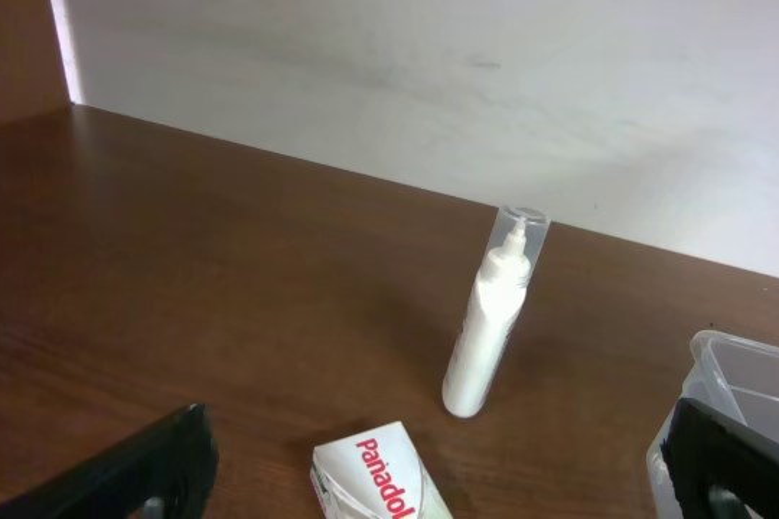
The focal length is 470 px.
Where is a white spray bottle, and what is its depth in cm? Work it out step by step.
Position in the image: (520, 229)
Edge pixels: (468, 304), (515, 319)
Size in pixels = sqrt((515 - 468)^2 + (319 - 304)^2) = 49 px
True size ≈ 2.8 cm
Depth = focal length * true size / size in pixels = 470 * 2.8 / 49 = 26.9 cm
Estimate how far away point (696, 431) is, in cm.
8.5
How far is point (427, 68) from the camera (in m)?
0.563
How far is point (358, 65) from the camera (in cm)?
57.2
